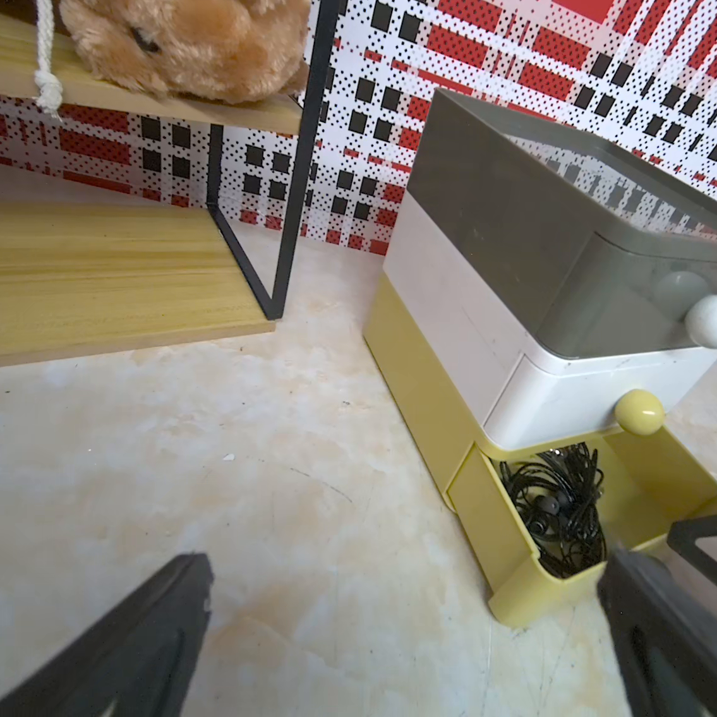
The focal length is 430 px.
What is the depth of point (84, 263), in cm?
36.1
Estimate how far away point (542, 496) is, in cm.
31.5
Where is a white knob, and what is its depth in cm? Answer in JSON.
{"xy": [716, 320], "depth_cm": 23.5}
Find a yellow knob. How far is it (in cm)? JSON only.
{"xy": [640, 410], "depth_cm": 27.4}
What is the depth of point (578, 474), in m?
0.328
